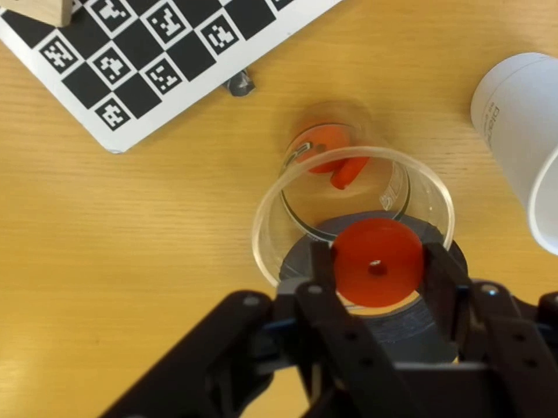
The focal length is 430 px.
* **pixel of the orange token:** (376, 284)
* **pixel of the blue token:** not found
